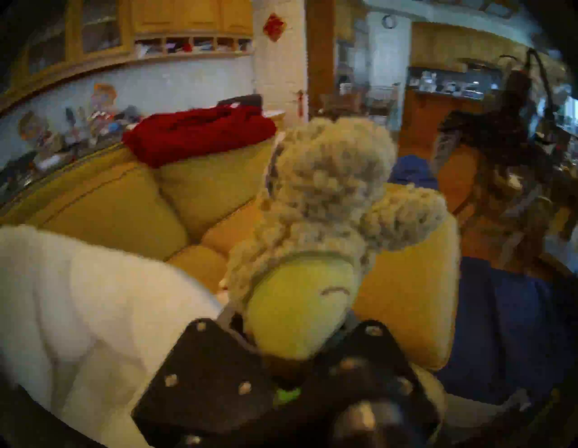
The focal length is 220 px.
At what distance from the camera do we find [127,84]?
1.476 metres

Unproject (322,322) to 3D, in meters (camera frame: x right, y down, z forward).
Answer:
(0.011, 0.032, 0.071)

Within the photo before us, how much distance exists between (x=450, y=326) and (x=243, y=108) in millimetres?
962

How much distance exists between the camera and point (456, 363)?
814 mm

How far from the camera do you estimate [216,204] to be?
72.0cm

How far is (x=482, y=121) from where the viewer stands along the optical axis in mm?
231

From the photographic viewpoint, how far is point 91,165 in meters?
0.583

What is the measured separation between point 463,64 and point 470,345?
4.026 meters

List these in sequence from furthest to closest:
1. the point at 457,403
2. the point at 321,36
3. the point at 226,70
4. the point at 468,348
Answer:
the point at 321,36
the point at 226,70
the point at 468,348
the point at 457,403

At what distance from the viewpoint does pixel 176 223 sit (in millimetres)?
628

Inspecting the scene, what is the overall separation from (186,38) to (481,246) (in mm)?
2830

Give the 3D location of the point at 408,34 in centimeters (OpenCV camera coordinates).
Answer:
(191.4, -304.1, 286.8)

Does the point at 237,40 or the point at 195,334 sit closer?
the point at 195,334

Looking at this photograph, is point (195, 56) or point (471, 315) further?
point (195, 56)

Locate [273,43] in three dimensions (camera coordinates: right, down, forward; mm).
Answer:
(-172, -2074, 2253)

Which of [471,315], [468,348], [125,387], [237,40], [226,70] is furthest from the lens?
[226,70]

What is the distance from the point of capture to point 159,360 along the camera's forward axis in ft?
0.664

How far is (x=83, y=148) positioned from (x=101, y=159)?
754 millimetres

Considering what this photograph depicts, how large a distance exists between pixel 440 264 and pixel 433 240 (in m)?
0.092

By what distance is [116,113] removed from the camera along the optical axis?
1.495 m

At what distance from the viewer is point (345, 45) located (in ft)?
9.816

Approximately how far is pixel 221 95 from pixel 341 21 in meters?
2.237
